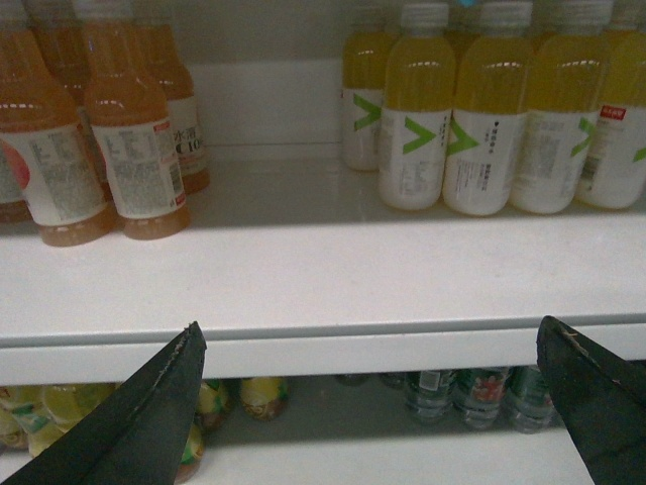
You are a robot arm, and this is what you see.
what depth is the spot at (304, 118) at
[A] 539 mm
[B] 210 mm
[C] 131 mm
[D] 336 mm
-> A
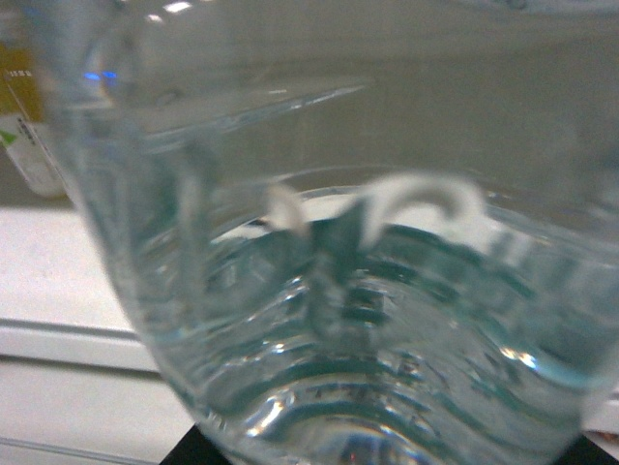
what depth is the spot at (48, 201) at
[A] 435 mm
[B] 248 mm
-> A
